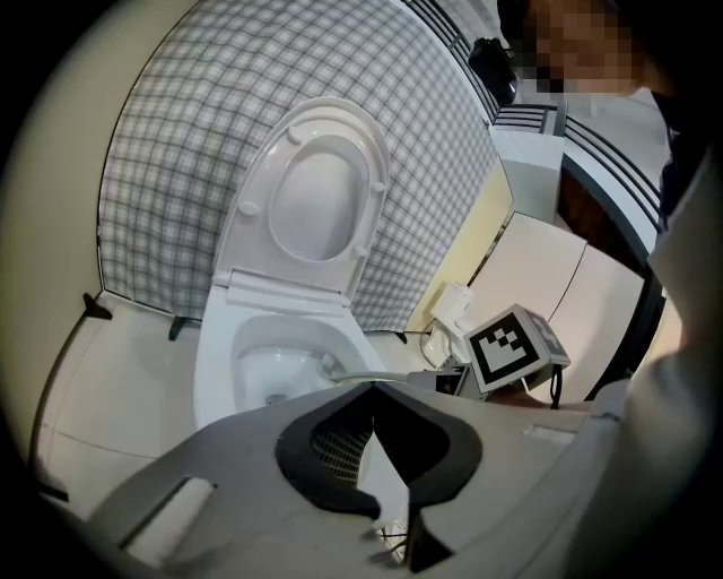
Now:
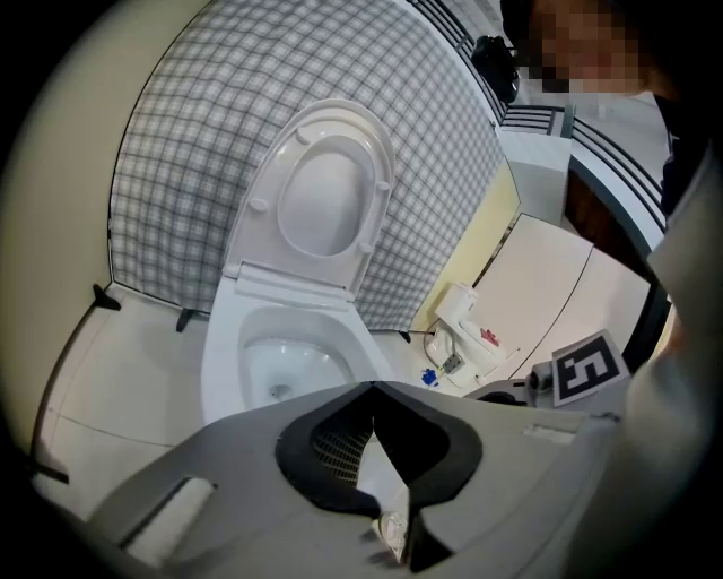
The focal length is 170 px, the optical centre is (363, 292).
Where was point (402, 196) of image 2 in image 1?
[398, 196]
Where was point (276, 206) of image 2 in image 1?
[267, 210]
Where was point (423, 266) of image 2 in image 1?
[417, 266]
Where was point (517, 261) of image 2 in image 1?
[512, 260]
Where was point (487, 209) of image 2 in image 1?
[481, 209]
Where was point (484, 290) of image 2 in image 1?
[478, 288]
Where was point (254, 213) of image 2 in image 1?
[244, 217]
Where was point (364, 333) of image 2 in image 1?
[360, 337]
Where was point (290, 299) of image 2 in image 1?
[284, 306]
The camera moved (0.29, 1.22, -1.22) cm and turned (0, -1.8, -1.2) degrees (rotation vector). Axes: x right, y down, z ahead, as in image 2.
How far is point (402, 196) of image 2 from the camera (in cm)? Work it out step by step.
Match in image 1: (398, 196)
Lens distortion: too large to triangulate
Depth by eye ~ 75.0 cm
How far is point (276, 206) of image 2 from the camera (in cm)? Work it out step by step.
Match in image 1: (267, 210)
Lens distortion: too large to triangulate
Depth by eye ~ 32.8 cm
